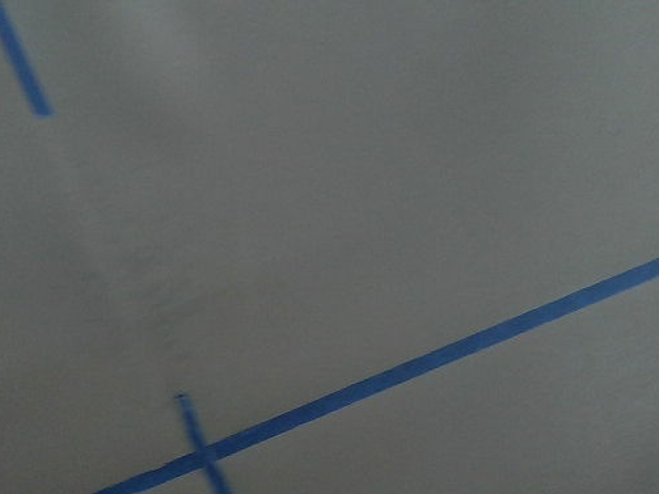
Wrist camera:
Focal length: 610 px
How far away does the point at (608,173) sit from the point where this was shot? I need it in millimeters. No need to be exact.
=> 350 millimeters.
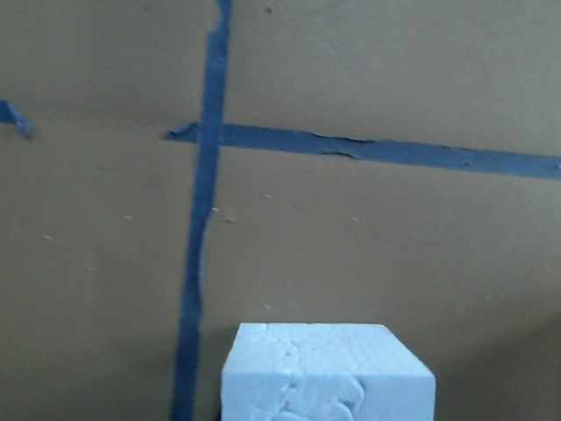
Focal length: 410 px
How far away does the point at (352,297) sit from the point where this was shot? I need it in millimeters. No need to be exact.
=> 175 millimeters.
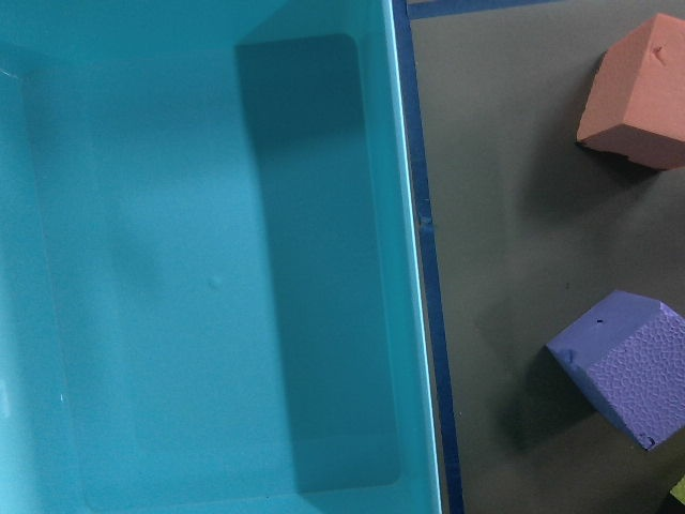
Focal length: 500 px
How far away does the point at (71,310) sit from the point where this was shot? I need it in millimeters. No need to be exact.
=> 332 millimeters.
